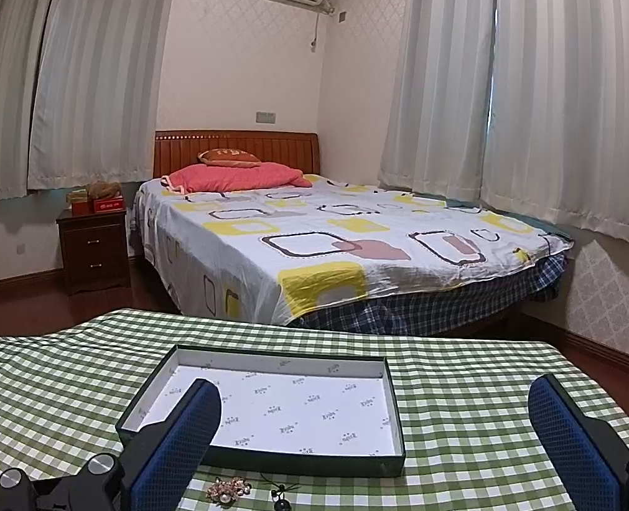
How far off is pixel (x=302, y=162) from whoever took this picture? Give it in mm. ~3094 millimetres
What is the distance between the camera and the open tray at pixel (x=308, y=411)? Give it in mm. ~470 millimetres
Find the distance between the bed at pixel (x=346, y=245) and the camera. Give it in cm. ~103.6 centimetres
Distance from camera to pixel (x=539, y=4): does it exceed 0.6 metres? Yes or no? yes
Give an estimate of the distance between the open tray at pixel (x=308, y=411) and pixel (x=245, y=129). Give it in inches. ~105.8 inches
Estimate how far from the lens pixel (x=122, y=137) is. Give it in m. ~2.213 metres
